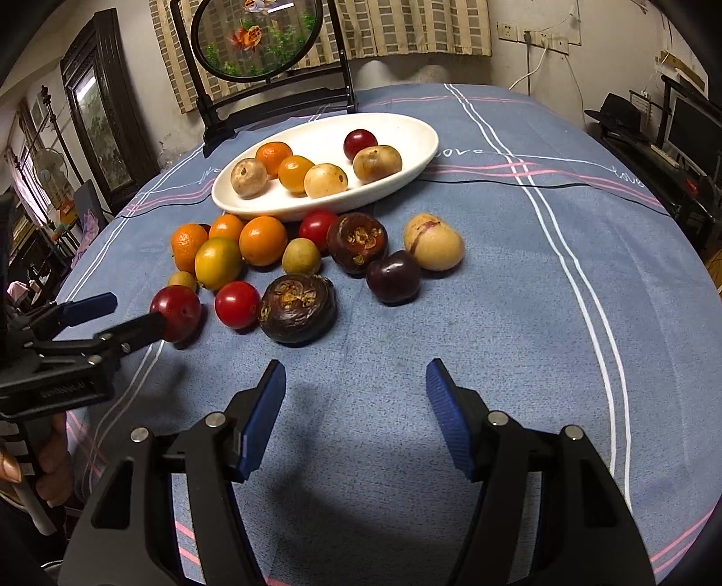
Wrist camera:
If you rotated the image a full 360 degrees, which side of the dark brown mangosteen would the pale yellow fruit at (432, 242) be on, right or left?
right
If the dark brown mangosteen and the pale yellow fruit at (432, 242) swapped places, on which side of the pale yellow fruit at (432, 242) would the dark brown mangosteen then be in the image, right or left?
right
